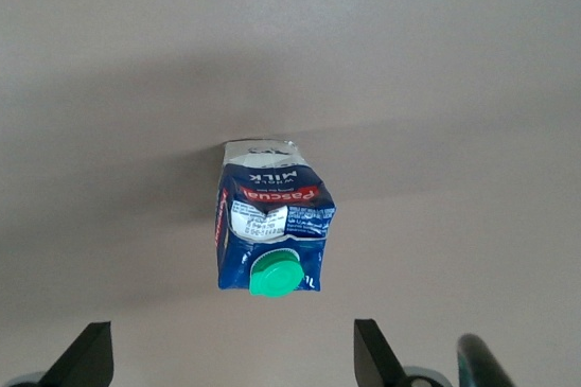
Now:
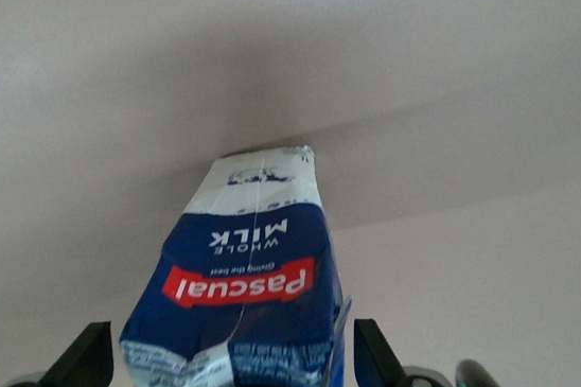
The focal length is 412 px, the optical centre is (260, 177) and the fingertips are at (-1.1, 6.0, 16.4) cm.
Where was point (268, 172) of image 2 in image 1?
[274, 149]
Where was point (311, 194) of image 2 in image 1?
[304, 163]
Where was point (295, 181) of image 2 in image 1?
[293, 155]
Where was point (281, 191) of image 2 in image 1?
[287, 159]
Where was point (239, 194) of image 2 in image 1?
[259, 158]
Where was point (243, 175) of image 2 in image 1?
[258, 149]
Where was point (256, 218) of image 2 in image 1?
[275, 170]
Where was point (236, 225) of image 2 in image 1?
[263, 172]
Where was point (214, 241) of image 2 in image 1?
[252, 178]
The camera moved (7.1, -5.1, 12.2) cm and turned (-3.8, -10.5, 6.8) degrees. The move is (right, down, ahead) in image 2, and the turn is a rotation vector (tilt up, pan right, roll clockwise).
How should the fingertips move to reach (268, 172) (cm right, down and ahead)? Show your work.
Match in image 1: (274, 149)
Lens distortion: small
Corrected for the turn = (274, 149) rotated by (3.8, 10.5, -6.8) degrees = (346, 114)
Parallax in x = 346 - 268 = 78 px
Pixels from centre = 346 - 260 = 86 px
Depth = (focal length * move right - pixels from centre * move ahead) / parallax = (412 * 7.1 - 86 * 12.2) / 78 = (2925.2 - 1049.2) / 78 = 1876 / 78 = 24.1 cm
Right of the camera = (x - centre x) * depth / focal length = (268 - 260) * 24.1 / 412 = 0.5 cm
Down from the camera = (y - centre y) * depth / focal length = (172 - 177) * 24.1 / 412 = -0.3 cm
From the fingertips = (right, down, depth) - fingertips = (0.5, -0.3, 24.1) - (-1.1, 6.0, 16.4) = (1.6, -6.3, 7.7) cm
Between the fingers? no
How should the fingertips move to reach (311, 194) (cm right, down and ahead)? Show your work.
Match in image 1: (304, 163)
Lens distortion: small
Corrected for the turn = (304, 163) rotated by (3.8, 10.5, -6.8) degrees = (379, 125)
Parallax in y = 125 - 194 = -69 px
Pixels from centre = 125 - 177 = -52 px
Depth = (focal length * move down - pixels from centre * move ahead) / parallax = (412 * (-5.1) - (-52) * 12.2) / (-69) = (-2101.2 - (-634.4)) / (-69) = -1466.8 / (-69) = 21.3 cm
Right of the camera = (x - centre x) * depth / focal length = (311 - 260) * 21.3 / 412 = 2.6 cm
Down from the camera = (y - centre y) * depth / focal length = (194 - 177) * 21.3 / 412 = 0.9 cm
From the fingertips = (right, down, depth) - fingertips = (2.6, 0.9, 21.3) - (-1.1, 6.0, 16.4) = (3.7, -5.1, 4.9) cm
Between the fingers? no
